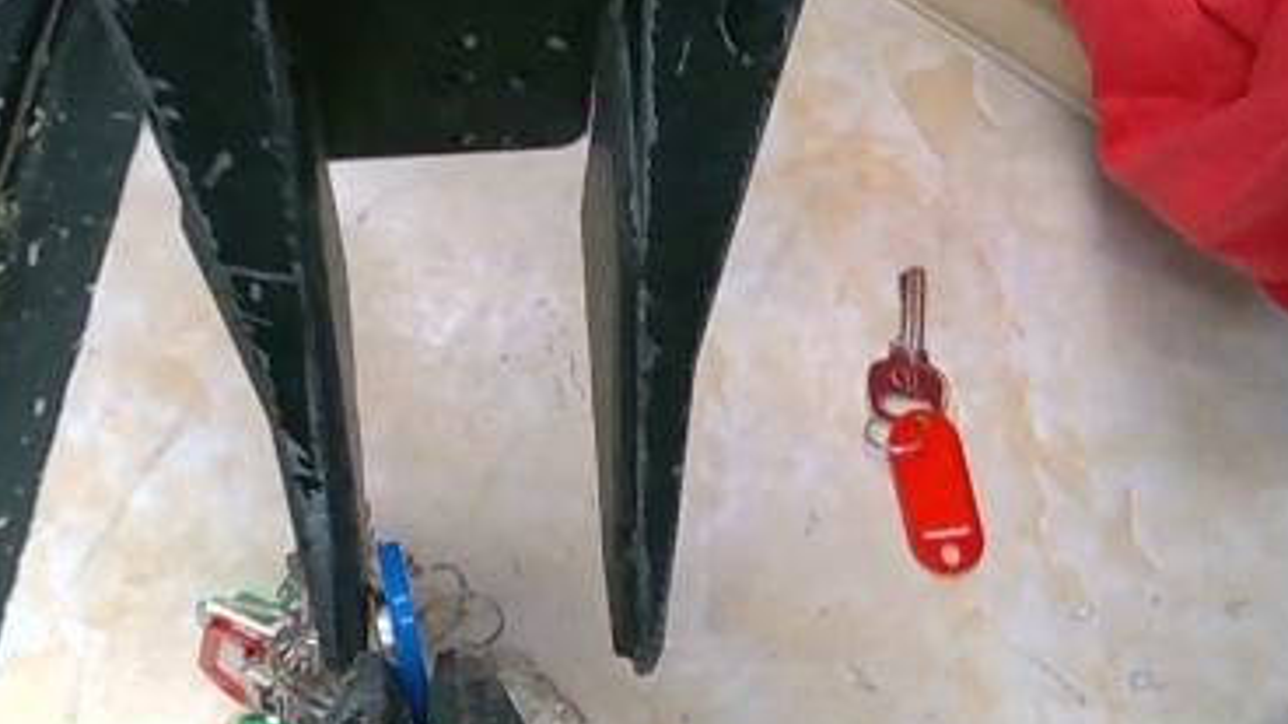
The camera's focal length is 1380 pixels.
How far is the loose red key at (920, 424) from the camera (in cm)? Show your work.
True span ≈ 2.6 cm
Opposite edges: (865, 437), (951, 417)
Apparent span = sqrt((951 - 865)^2 + (437 - 417)^2) = 88 px
Depth = focal length * true span / apparent span = 1380 * 2.6 / 88 = 40.8 cm
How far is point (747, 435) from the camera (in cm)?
39.4
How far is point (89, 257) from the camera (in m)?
0.401
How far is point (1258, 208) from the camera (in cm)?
33.5
